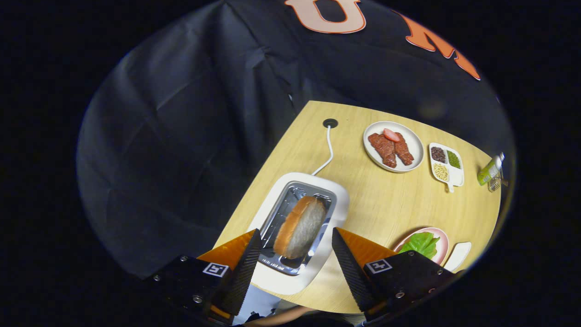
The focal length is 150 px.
Question: How far apart are the toaster at (334, 201) and pixel (202, 222) in real space, point to point?
[1] 2126 millimeters
[2] 749 millimeters
[3] 1262 millimeters
[4] 3582 millimeters
Answer: [2] 749 millimeters

Question: Next, the distance between pixel (197, 263) and the table at (387, 205).
[1] 386 millimeters
[2] 220 millimeters
Answer: [1] 386 millimeters

Question: Work out how far the table at (387, 205) is from the camera's viewpoint.
[1] 301 millimeters
[2] 634 millimeters
Answer: [1] 301 millimeters

Question: I'm trying to figure out if pixel (349, 199) or pixel (202, 222) is closer to the camera. Which?
[1] pixel (202, 222)
[2] pixel (349, 199)
Answer: [2] pixel (349, 199)

